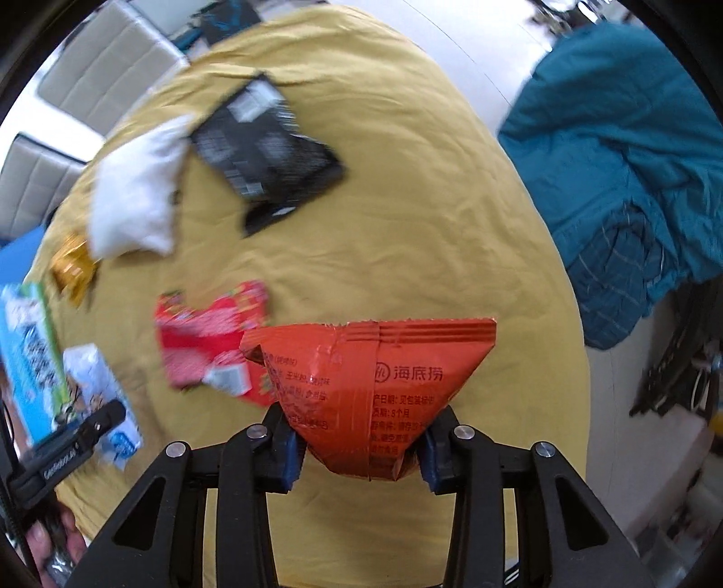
In camera coordinates, the orange packet located at 366,385 has a depth of 7.5 centimeters.
Seen from the camera, the spot at 289,185 lies at a depth of 16.1 centimeters.
Relative to the camera, the spot at 459,460 sits at a depth of 6.8 centimeters.
Of the spot at 428,459 and the spot at 278,183, the camera is farther from the spot at 278,183.
Of the spot at 286,82 and the spot at 586,213, the one with the larger depth is the spot at 586,213.
Looking through the camera, the spot at 160,269 is about 18.6 centimeters away.
The real-world distance between the orange packet located at 366,385 and the spot at 289,185 is approximately 13.9 centimeters.
